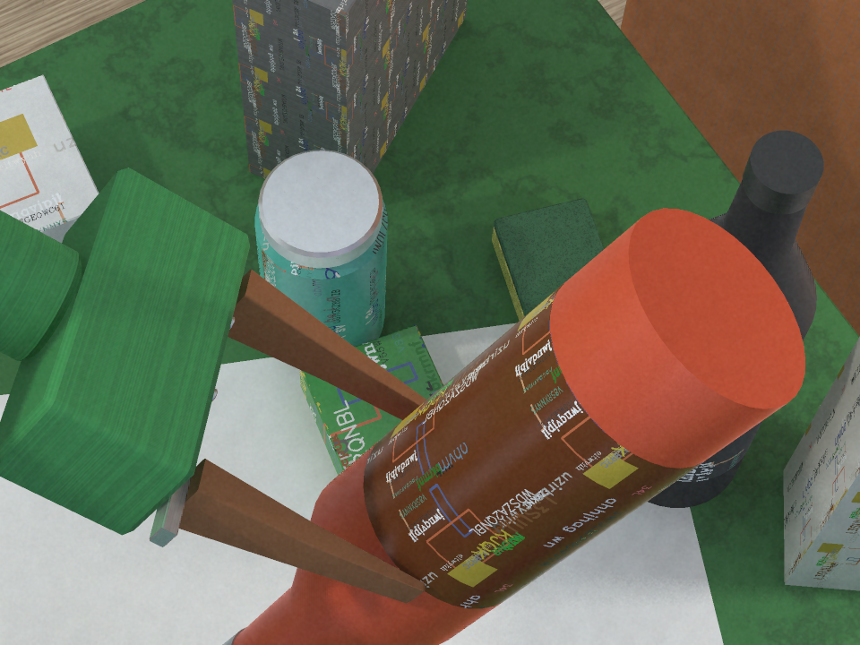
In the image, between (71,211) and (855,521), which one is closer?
(855,521)

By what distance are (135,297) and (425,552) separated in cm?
13.6

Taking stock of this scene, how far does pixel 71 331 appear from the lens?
0.603m

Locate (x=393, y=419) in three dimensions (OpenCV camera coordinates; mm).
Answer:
(-19, 52, 992)

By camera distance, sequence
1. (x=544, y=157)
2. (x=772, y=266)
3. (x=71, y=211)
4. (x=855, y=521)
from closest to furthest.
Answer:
(x=772, y=266)
(x=855, y=521)
(x=71, y=211)
(x=544, y=157)

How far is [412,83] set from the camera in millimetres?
1086

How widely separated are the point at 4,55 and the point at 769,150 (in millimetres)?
1446

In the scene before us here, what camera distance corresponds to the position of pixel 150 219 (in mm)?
650

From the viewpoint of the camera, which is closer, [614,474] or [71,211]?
[614,474]

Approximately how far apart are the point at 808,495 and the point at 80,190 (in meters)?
0.419

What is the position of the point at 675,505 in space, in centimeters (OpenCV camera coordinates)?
(13.2, 9.9, 100.2)

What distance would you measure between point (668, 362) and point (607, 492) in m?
0.063

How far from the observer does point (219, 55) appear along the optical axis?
3.684 ft

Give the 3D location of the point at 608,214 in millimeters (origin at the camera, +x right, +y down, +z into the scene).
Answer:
(105, -63, 1085)

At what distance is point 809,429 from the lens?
958 millimetres

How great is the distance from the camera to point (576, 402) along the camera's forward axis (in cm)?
59.6

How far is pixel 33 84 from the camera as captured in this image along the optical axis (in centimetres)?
103.2

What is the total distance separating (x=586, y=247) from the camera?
1046mm

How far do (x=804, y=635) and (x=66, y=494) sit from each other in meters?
0.494

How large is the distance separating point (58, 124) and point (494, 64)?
270 millimetres

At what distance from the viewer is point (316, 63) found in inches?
37.32

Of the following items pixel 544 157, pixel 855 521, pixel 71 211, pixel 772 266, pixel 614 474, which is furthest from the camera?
pixel 544 157

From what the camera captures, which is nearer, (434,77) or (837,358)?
(837,358)
